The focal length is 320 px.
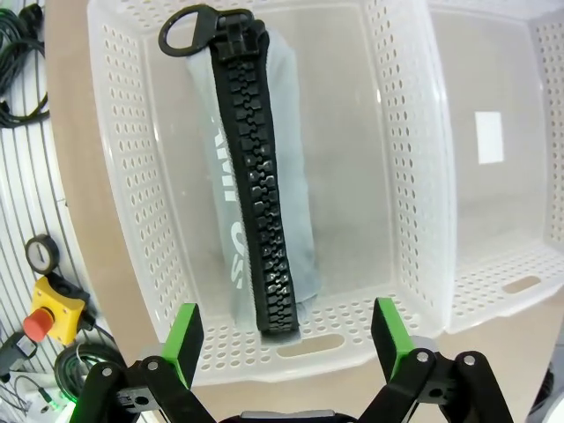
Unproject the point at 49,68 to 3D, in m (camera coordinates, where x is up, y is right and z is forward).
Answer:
(0.138, -0.215, 0.216)

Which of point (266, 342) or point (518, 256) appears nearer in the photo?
point (266, 342)

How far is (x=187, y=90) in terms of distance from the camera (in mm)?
232

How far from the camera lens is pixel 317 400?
1.045 ft

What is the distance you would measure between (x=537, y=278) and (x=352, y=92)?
0.26 meters

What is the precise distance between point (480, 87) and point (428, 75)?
12.2 centimetres

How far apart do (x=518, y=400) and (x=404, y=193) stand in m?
0.47

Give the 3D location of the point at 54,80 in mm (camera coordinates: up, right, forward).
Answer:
(125, -208, 220)

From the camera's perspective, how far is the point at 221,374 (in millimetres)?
219

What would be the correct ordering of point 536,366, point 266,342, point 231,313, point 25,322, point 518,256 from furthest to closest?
point 536,366 → point 25,322 → point 518,256 → point 231,313 → point 266,342

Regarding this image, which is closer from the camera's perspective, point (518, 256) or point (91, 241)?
point (91, 241)

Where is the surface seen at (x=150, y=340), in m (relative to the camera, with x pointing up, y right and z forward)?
(-0.123, -0.132, 0.286)

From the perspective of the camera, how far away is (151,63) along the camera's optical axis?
8.71 inches

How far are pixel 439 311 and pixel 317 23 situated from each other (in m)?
0.25

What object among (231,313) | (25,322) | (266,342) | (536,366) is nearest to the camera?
(266,342)

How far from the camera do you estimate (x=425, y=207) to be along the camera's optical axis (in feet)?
0.73

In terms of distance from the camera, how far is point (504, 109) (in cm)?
25.4

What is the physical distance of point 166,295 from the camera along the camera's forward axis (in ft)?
0.72

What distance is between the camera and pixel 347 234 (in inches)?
10.72

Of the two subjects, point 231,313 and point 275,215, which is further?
point 231,313

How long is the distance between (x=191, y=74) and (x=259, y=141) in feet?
0.20

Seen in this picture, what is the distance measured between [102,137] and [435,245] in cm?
23.7

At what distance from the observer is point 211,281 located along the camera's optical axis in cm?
27.3
